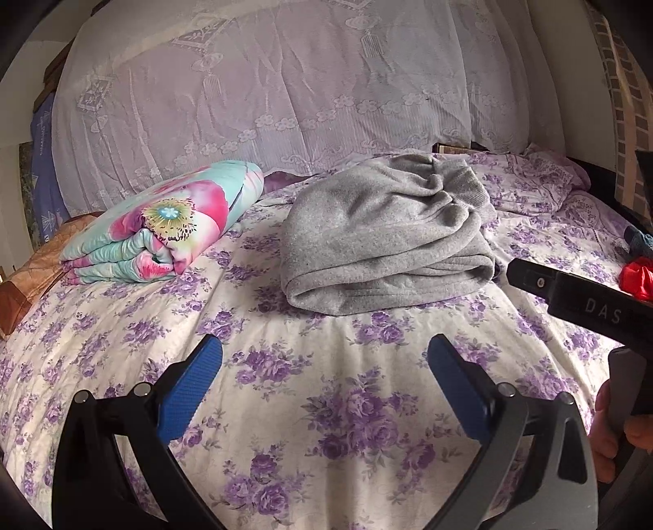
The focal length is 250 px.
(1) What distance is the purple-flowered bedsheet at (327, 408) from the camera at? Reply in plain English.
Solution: 5.8 inches, roughly.
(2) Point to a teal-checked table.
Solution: I'd need a view that shows the teal-checked table, and this one doesn't.
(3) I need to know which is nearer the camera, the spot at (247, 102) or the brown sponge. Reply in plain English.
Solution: I don't see any brown sponge in this image.
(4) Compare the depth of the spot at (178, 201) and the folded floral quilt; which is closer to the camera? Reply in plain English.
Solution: Pretty sure it's the folded floral quilt.
